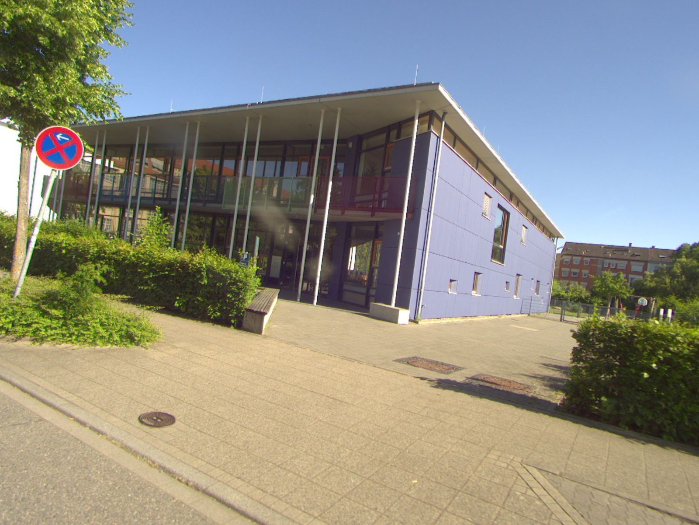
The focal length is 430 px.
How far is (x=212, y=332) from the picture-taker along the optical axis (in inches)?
307

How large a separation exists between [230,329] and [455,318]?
37.4ft

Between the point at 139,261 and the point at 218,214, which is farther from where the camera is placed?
the point at 218,214

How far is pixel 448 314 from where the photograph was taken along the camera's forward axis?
1683 cm

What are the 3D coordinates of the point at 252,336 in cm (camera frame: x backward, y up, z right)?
(-795, -130, -177)

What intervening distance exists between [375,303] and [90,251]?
8786 mm

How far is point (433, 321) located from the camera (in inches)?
570

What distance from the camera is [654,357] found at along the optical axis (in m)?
4.66

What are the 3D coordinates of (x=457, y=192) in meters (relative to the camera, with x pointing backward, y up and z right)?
(-16.39, 2.57, 4.15)

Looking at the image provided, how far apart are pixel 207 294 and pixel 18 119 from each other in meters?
4.04

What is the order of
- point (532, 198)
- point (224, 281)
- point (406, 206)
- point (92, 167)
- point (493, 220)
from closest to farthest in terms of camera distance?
point (224, 281)
point (406, 206)
point (493, 220)
point (532, 198)
point (92, 167)

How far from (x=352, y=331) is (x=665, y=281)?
55187mm

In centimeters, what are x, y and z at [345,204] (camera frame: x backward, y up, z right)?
(-1813, 233, -14)

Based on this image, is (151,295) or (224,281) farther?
(151,295)

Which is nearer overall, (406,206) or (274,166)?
(406,206)

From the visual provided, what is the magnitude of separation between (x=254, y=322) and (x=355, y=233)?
11.2 metres

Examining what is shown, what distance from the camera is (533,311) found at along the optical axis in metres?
32.5

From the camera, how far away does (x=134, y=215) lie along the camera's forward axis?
25.7 metres

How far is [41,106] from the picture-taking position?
660 cm

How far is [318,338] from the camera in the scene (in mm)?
8601

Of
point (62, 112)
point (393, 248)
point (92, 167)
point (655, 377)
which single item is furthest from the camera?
point (92, 167)

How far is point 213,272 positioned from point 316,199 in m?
8.15

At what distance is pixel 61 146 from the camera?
20.6ft
